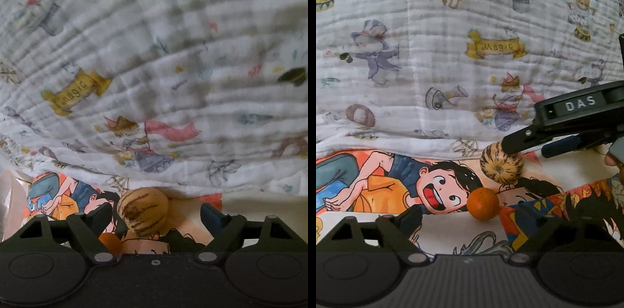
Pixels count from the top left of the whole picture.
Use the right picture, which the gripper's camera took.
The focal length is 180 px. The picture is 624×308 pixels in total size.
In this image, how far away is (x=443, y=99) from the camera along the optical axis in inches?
7.40

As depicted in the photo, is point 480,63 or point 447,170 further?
point 447,170

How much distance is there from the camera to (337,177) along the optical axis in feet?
0.541

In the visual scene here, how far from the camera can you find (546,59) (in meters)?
0.183

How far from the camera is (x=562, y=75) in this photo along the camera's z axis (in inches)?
7.97

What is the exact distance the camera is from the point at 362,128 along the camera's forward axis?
187mm

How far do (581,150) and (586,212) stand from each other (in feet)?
0.530

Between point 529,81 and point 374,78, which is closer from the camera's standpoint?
point 374,78

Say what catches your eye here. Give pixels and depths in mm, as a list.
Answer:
- orange [483,204]: 166 mm
- cartoon-printed counter [372,184]: 175 mm

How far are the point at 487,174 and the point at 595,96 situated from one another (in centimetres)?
14.8

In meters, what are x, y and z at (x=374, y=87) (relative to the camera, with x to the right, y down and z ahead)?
(-0.103, -0.073, 0.161)

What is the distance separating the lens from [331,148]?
0.177m

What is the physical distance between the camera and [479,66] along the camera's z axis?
0.171m

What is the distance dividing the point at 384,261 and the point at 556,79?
0.258m

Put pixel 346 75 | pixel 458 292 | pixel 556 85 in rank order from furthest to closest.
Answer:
pixel 556 85 > pixel 346 75 > pixel 458 292

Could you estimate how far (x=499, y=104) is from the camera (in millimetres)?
209

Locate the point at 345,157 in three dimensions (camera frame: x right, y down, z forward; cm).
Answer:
(-15.9, 0.2, 18.3)

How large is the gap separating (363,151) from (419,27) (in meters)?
0.161
